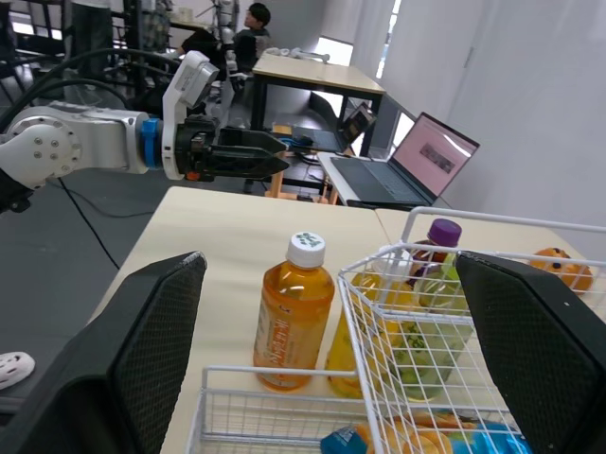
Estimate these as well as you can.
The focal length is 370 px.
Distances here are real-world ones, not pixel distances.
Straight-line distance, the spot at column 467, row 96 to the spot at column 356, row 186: 20.3 inches.
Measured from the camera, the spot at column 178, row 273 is 3.2 inches away.
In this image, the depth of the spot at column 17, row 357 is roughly 41.1 inches.
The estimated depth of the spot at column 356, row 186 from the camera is 40.3 inches.
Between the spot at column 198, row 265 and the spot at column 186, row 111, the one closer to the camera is the spot at column 198, row 265.
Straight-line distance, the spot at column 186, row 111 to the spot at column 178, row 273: 12.8 inches.
